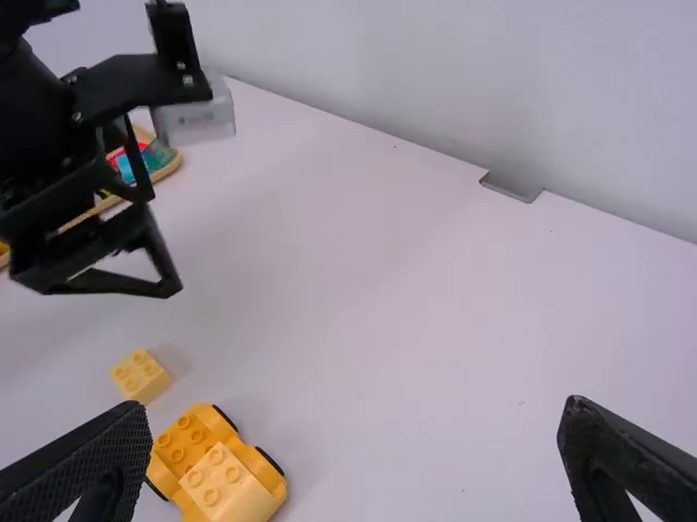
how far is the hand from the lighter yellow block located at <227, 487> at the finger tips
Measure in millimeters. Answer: 196 millimeters
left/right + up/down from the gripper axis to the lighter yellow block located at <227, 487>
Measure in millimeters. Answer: 73 millimeters to the left, 153 millimeters down
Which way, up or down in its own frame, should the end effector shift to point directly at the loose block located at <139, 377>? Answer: down
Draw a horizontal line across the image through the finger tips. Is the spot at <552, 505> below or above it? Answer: below
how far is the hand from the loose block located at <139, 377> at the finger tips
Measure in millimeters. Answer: 288 millimeters
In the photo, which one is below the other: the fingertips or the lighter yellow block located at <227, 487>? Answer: the lighter yellow block located at <227, 487>
